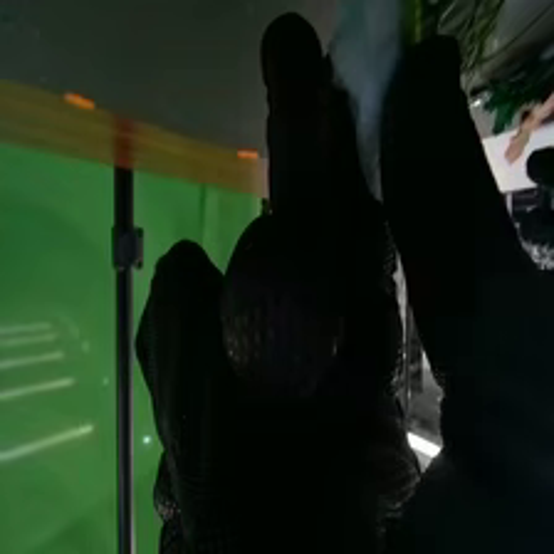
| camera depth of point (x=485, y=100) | 0.191 m. |
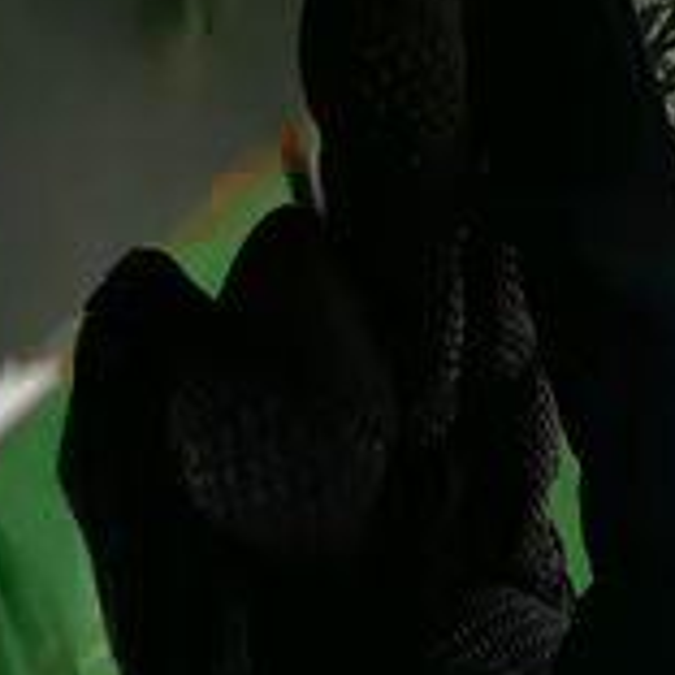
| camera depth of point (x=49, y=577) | 1.242 m. |
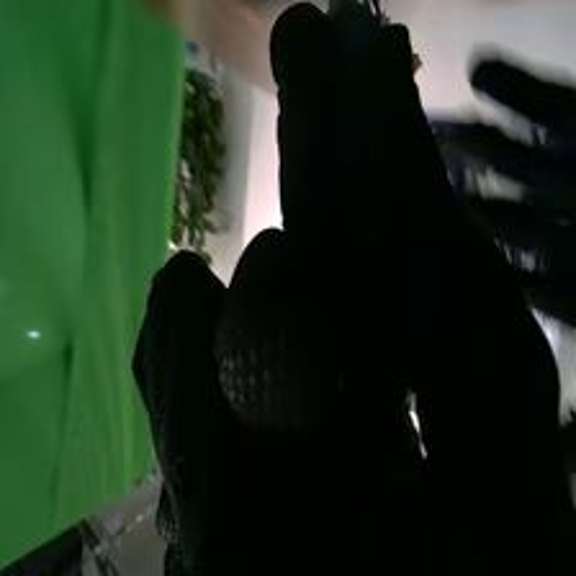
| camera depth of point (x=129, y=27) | 1.113 m. |
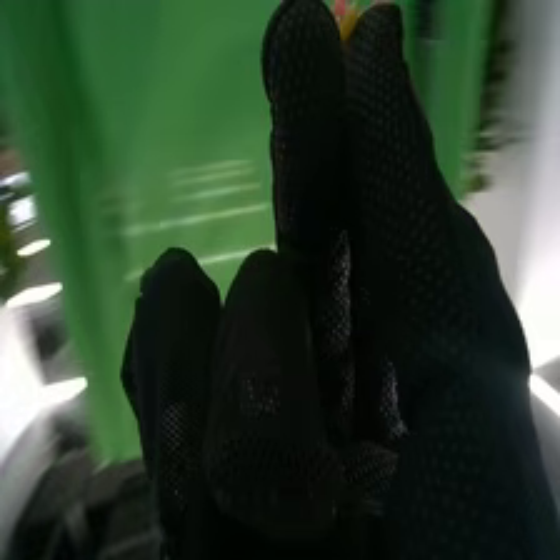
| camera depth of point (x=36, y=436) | 2.756 m. |
